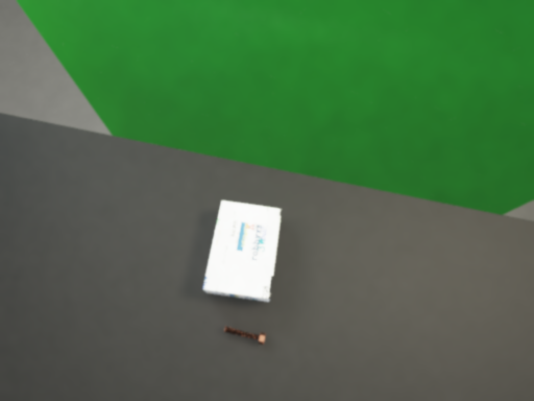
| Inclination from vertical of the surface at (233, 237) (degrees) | 90 |
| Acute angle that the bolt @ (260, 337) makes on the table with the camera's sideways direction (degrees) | 13 |
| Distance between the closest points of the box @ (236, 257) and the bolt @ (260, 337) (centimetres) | 3.9 |
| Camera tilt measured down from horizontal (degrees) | 66 |
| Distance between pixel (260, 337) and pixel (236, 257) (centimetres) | 10.7 |
